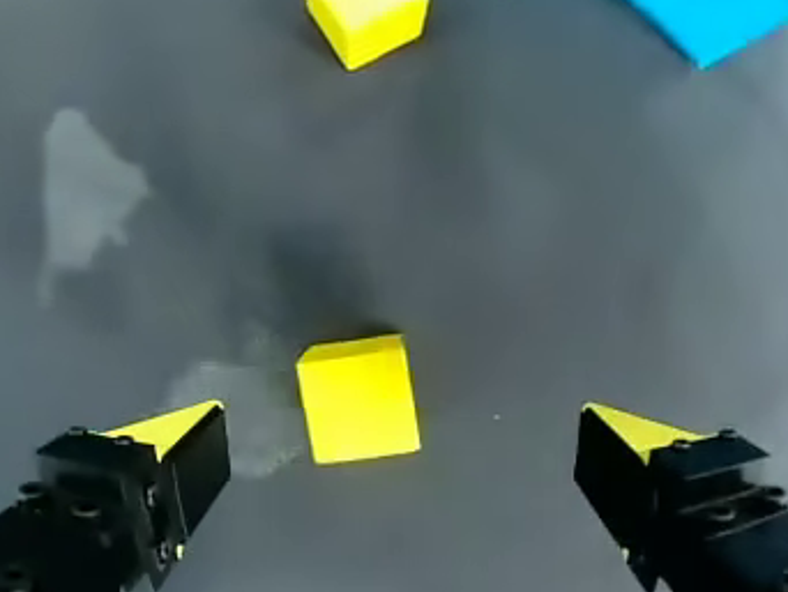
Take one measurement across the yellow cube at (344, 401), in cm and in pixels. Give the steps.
True size ≈ 3.0 cm
Endpoints: (302, 408), (414, 392)
Apparent size = √((414 - 302)² + (408 - 392)²) = 113 px
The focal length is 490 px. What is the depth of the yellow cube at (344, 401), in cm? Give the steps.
Depth = focal length × true size / apparent size = 490 × 3.0 / 113 = 13.0 cm
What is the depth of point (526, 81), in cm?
16.7
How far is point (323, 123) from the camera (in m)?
0.16
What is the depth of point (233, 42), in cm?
16.1
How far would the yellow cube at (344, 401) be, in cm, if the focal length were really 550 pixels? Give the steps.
Depth = focal length × true size / apparent size = 550 × 3.0 / 113 = 14.6 cm
